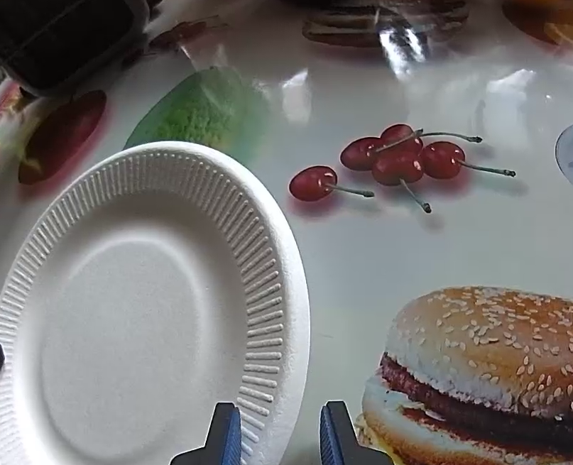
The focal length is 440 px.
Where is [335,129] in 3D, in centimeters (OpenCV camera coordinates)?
(2.1, -4.5, 18.7)

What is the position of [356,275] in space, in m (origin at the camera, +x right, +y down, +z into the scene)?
(0.024, 0.014, 0.150)

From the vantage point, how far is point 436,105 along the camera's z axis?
6.96 inches

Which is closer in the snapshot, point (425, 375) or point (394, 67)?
point (425, 375)

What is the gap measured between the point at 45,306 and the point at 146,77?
0.161 meters

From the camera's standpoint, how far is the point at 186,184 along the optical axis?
0.555 ft

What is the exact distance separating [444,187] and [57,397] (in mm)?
184

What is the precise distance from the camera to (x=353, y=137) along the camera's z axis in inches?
7.14

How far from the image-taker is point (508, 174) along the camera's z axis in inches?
5.90

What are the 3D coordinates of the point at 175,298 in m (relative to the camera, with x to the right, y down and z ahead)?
(-0.042, 0.024, 0.160)

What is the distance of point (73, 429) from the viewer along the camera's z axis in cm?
15.3

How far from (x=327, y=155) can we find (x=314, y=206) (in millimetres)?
26

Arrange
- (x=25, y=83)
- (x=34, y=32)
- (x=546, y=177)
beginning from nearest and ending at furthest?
(x=546, y=177)
(x=34, y=32)
(x=25, y=83)

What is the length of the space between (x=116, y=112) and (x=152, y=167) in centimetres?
10.7

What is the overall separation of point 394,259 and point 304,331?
0.044 metres

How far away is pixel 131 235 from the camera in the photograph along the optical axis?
0.599 feet

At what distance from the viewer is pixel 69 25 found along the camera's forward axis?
25.8cm

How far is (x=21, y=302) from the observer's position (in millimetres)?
188

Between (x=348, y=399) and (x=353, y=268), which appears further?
(x=353, y=268)

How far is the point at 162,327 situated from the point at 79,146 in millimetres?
160

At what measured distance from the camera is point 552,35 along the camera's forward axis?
18.0 cm

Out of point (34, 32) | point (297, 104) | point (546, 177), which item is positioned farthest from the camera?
point (34, 32)

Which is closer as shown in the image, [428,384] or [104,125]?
[428,384]
